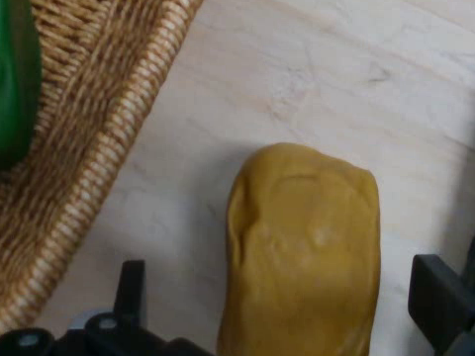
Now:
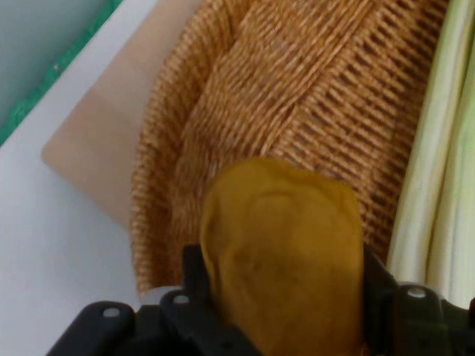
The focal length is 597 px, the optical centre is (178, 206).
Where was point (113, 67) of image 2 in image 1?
out of view
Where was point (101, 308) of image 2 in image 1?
on the gripper
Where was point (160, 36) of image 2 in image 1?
out of view
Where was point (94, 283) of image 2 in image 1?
out of view
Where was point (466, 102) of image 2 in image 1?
out of view
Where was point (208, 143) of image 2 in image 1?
out of view
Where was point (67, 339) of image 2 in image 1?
on the gripper
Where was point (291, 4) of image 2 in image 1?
out of view
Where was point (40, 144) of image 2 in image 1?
out of view
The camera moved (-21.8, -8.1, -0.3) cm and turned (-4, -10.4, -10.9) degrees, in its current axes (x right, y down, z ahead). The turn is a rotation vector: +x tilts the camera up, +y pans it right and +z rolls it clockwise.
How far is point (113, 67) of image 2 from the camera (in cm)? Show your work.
In image 1: out of view, so can't triangulate
Depth: about 32.4 cm
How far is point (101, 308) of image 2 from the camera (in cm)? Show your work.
In image 1: it moves with the camera, so can't triangulate
Depth: about 14.6 cm
